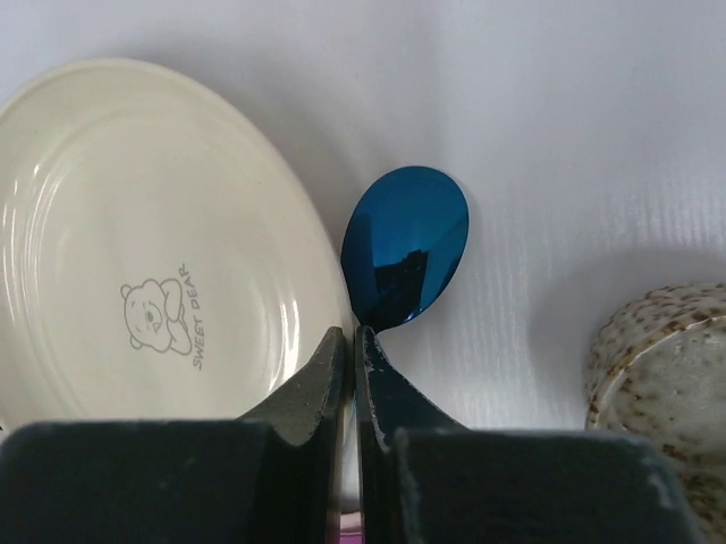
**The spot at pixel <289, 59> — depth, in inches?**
~6.0 in

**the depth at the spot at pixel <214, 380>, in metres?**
~0.186 m

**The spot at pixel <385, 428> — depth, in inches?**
~2.8 in

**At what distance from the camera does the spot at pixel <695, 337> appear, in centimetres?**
~13.1 cm

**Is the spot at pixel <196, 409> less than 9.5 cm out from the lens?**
No

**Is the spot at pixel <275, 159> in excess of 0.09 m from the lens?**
Yes

